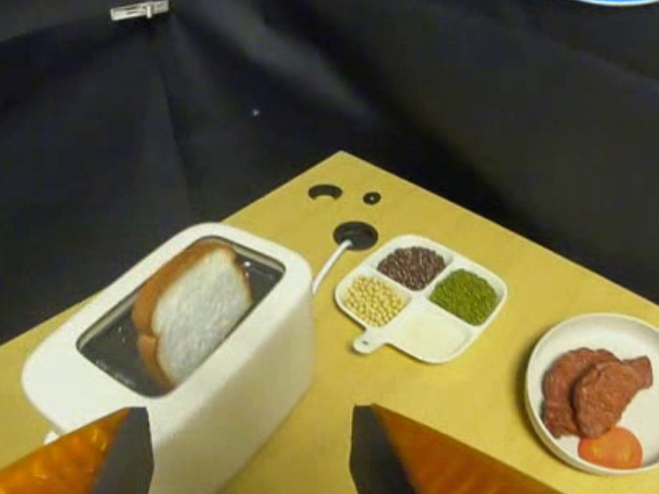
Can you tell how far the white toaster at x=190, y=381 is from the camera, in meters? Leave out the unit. 0.309
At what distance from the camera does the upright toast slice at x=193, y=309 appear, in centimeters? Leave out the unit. 32.9
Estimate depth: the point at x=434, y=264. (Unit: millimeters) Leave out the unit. 619
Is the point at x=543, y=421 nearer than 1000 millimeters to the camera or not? Yep
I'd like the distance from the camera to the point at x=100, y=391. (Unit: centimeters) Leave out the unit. 29.7
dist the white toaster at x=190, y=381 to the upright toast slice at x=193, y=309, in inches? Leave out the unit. 2.1
